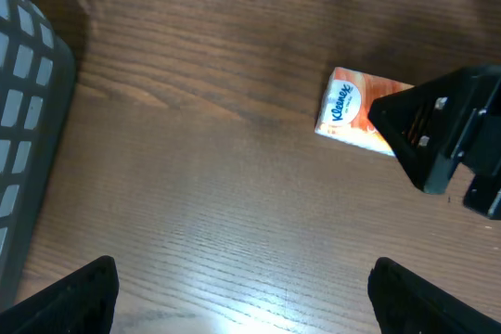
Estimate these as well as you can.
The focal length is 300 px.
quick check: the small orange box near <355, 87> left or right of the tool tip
Right.
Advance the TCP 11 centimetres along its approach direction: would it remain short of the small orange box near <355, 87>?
Yes.
